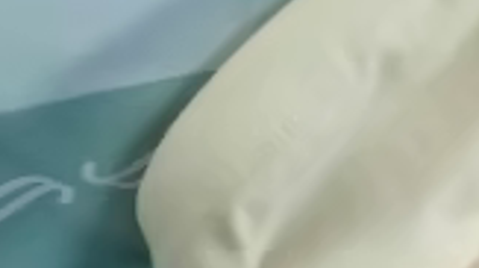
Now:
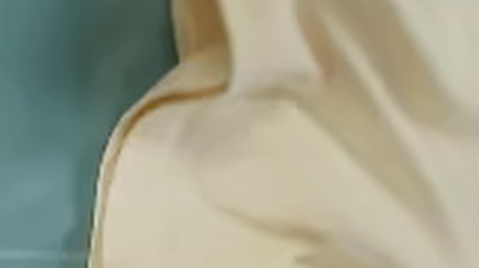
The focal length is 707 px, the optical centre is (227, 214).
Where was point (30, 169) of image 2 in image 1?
out of view
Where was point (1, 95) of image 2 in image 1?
out of view
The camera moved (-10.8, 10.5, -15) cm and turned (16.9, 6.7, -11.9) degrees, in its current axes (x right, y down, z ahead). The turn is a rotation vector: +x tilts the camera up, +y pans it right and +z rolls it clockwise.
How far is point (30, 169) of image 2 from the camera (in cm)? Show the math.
Same point in image 1: out of view, so can't triangulate
Estimated depth ≈ 22.6 cm
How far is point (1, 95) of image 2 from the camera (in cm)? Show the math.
Same point in image 1: out of view, so can't triangulate
Estimated depth ≈ 21.4 cm
